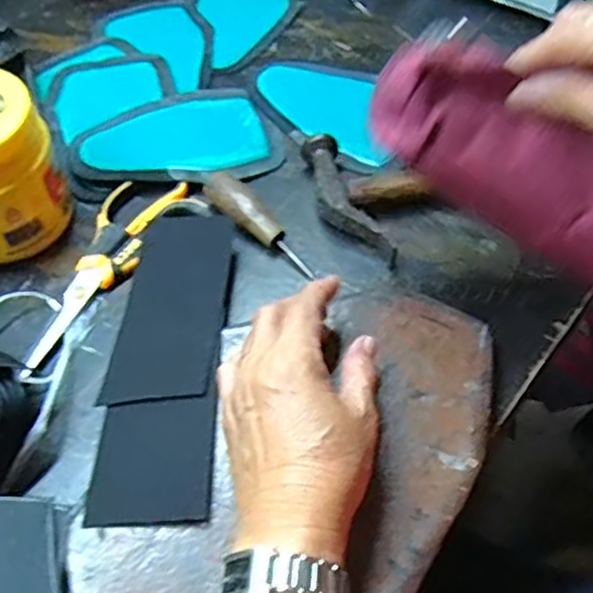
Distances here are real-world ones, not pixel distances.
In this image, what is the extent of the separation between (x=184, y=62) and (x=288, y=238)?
0.711 ft

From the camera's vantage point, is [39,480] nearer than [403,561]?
No

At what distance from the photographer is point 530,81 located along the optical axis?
1.198 feet

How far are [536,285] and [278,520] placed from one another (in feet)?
0.827

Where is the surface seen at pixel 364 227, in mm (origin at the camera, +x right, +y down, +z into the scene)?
(46, -46, 476)

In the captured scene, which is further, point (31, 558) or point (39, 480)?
point (39, 480)

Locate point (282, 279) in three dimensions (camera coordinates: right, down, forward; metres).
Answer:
(-0.010, -0.011, 0.470)

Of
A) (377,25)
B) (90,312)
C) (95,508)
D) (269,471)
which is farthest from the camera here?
(377,25)

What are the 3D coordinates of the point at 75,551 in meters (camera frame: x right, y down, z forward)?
(-0.112, 0.129, 0.341)

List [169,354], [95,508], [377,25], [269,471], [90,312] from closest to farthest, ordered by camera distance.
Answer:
[269,471]
[95,508]
[169,354]
[90,312]
[377,25]

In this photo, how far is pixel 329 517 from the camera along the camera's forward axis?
1.005 ft

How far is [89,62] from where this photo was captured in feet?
1.970

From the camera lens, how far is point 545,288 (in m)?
0.461

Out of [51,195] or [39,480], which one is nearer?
[39,480]

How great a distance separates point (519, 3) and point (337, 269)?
328 mm

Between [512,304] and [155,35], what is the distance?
400 mm

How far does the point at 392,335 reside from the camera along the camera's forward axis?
420 mm

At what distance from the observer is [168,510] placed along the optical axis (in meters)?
0.354

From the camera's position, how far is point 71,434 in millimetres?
402

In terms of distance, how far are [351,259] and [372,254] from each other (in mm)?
15

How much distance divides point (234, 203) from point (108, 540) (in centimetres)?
24.2

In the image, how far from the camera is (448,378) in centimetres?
39.9

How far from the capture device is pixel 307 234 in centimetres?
49.4
